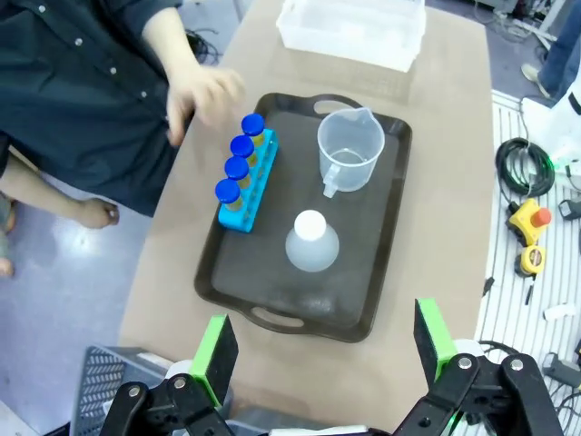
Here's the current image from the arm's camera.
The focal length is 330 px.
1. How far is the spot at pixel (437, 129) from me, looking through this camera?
22.7 in
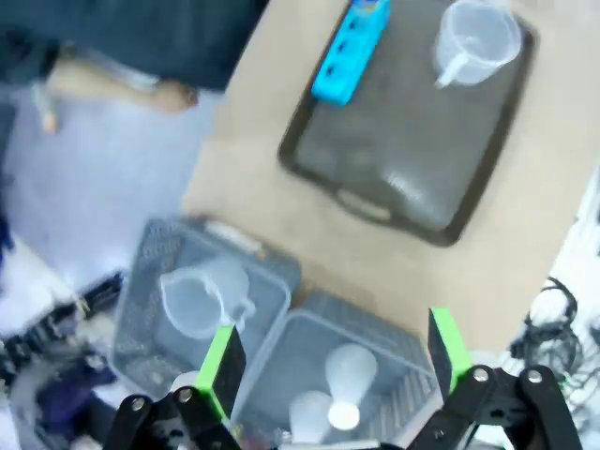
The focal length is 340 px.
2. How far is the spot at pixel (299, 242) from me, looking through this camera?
20.5 in
